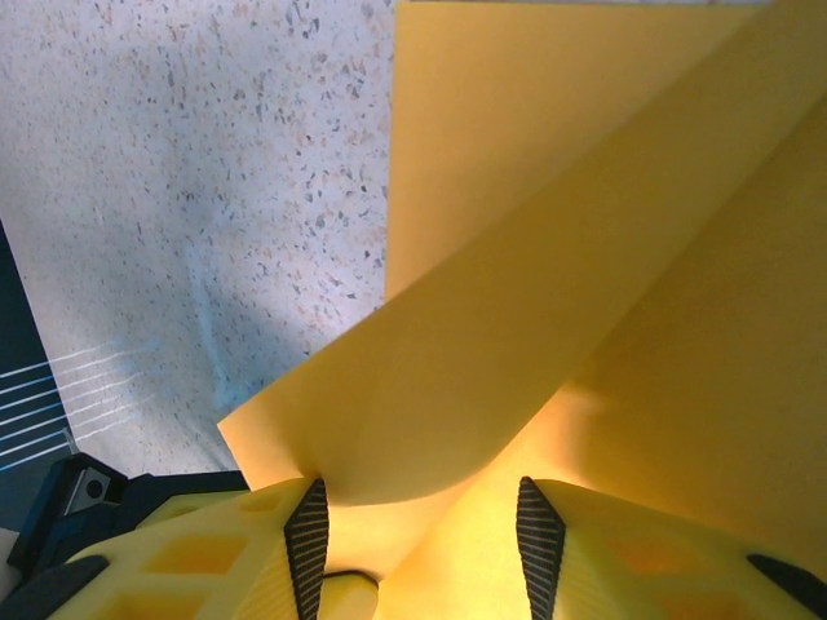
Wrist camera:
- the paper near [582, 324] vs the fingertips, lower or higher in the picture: Higher.
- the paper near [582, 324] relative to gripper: Right: 25 millimeters, up: 35 millimeters, forward: 4 millimeters.
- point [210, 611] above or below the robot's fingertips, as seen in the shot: Below.
